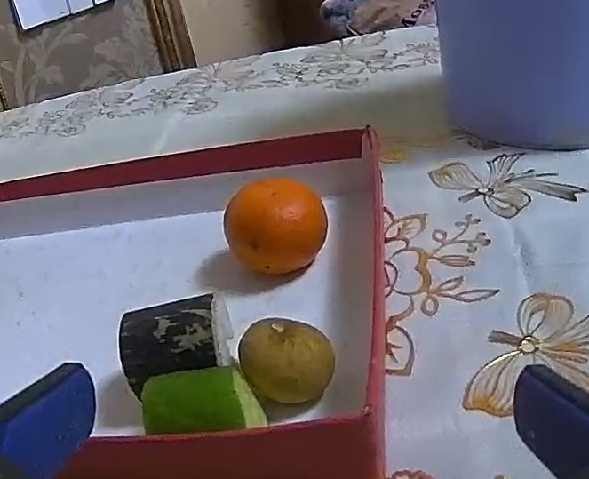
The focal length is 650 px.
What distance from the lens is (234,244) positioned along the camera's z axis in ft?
0.909

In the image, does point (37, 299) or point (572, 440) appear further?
point (37, 299)

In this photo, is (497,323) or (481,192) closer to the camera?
(497,323)

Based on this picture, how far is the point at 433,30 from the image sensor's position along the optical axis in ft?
1.944

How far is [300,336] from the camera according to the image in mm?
208

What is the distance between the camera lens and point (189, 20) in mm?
1149

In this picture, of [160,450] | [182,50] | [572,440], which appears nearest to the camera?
[572,440]

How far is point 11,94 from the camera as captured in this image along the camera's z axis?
0.958 metres

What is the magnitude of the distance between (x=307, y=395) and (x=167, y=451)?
5.2 centimetres

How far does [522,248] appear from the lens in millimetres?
265

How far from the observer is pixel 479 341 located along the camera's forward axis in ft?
0.740

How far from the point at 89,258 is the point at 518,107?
0.796 ft

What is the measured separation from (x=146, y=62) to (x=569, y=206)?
3.060 ft

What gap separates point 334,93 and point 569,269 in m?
0.276

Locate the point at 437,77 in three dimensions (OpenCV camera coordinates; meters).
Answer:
(0.106, -0.120, 0.474)

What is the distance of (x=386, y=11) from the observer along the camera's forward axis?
1.044 meters

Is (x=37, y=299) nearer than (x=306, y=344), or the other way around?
(x=306, y=344)

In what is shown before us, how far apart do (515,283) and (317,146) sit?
126 millimetres

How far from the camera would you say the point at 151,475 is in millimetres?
181

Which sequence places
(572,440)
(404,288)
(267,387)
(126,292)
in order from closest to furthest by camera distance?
(572,440), (267,387), (404,288), (126,292)

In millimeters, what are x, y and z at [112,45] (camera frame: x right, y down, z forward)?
(-303, -319, 1038)

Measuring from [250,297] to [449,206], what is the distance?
10.5 cm

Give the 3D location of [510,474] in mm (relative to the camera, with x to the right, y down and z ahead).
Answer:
(61, 67, 174)
